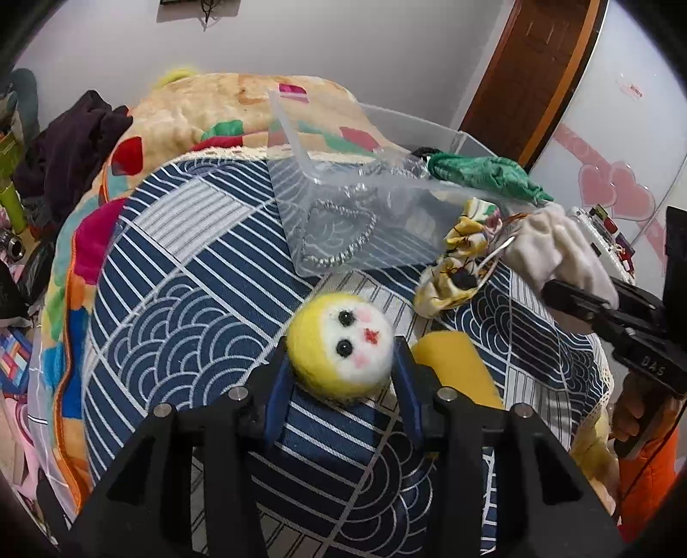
The z-distance from the camera to pixel (182, 179) is 19.1cm.
Measured point to point, pixel (332, 89) and pixel (231, 323) are 81.9cm apart.
The direct distance between pixel (387, 285) and pixel (182, 179) works out to 19.6cm.
Comparing how far pixel (402, 299) and pixel (332, 89) are from the camera, the farther is pixel (332, 89).
Straight-line distance, pixel (349, 89) to pixel (402, 299): 170.1cm.
